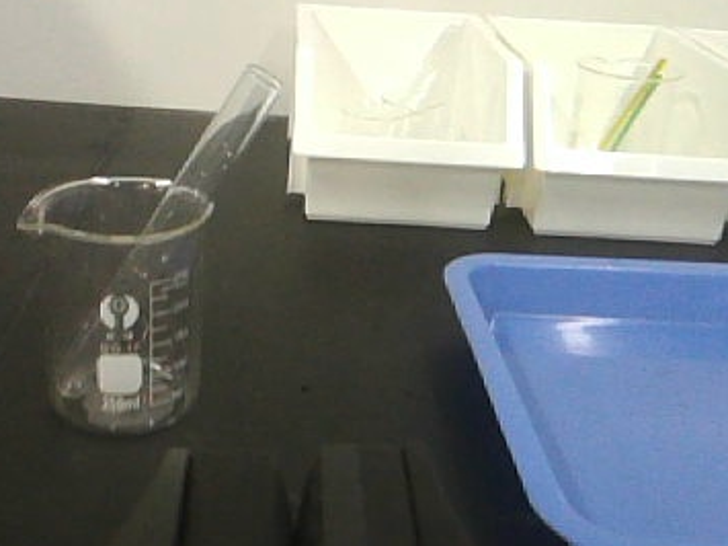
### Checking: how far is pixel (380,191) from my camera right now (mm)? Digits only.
692

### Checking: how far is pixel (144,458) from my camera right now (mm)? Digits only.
432

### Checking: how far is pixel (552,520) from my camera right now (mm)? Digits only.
371

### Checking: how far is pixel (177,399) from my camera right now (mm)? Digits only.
453

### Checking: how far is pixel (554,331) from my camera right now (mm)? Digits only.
575

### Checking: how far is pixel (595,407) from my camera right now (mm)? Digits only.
503

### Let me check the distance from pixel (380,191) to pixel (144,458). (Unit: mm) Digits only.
312

